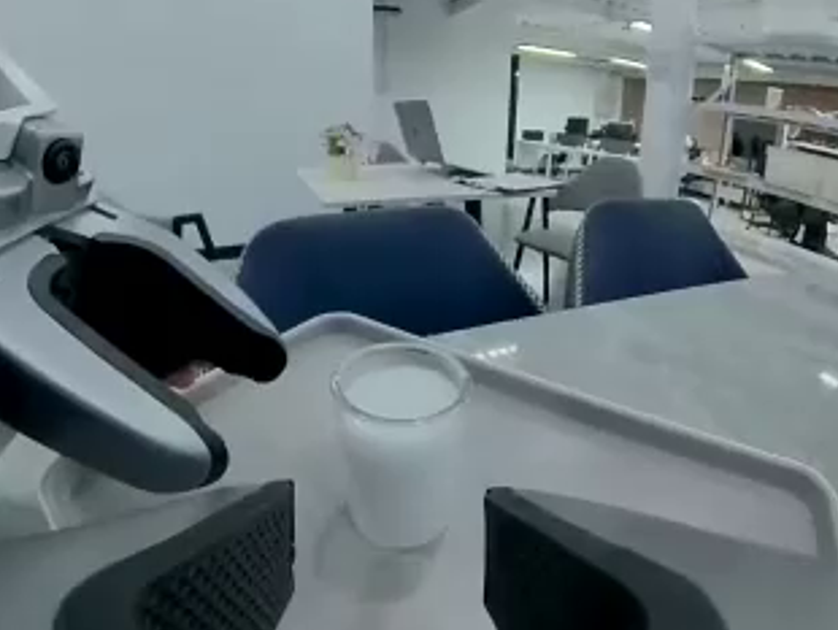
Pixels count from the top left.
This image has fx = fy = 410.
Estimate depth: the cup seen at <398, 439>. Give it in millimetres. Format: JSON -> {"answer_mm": 147}
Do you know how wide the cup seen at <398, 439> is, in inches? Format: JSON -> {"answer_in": 1.9}
